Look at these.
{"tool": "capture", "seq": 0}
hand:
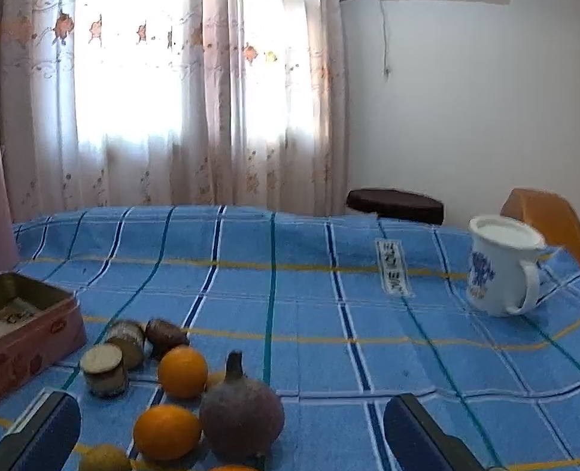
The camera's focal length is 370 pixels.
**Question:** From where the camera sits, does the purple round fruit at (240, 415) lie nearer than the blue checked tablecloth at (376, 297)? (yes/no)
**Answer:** yes

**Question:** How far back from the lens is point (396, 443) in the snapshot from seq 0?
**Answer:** around 93 mm

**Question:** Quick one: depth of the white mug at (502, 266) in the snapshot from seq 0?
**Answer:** around 365 mm

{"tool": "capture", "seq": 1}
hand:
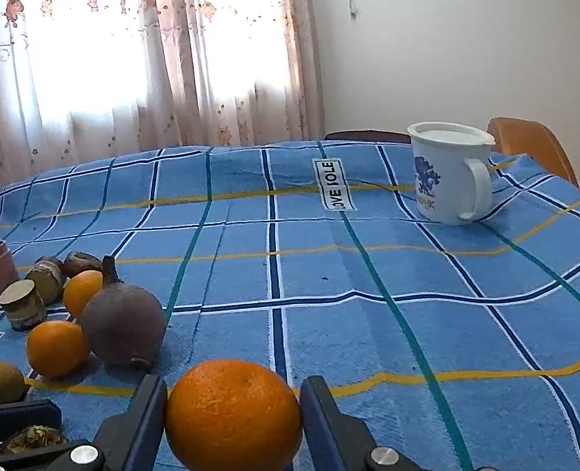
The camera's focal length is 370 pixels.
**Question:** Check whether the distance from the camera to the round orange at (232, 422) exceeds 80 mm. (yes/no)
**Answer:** yes

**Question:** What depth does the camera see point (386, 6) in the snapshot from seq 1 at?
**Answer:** around 2114 mm

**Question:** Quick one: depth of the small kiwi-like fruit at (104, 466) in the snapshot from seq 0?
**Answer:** around 146 mm

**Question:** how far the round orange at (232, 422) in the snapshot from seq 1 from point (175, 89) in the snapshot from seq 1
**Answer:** around 1590 mm

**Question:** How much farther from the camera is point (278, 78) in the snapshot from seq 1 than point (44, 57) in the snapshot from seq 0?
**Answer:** 1213 mm

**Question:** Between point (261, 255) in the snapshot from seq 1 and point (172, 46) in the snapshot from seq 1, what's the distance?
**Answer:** around 1466 mm

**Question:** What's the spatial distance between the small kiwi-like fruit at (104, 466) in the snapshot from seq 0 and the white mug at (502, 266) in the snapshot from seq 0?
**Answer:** around 412 mm

